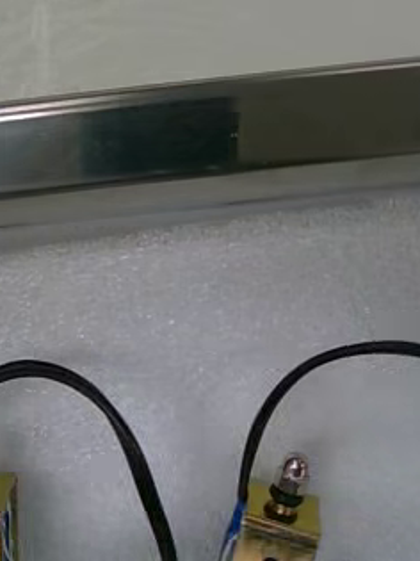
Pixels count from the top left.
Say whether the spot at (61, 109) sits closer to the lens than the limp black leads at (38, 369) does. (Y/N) Y
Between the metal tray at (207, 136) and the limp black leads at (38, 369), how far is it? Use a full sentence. The segment joining the limp black leads at (38, 369) and the metal tray at (207, 136) has a length of 2.2 inches.
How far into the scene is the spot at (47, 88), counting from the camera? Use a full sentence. The camera's distance to the spot at (47, 88) comes out to 4.7 inches.
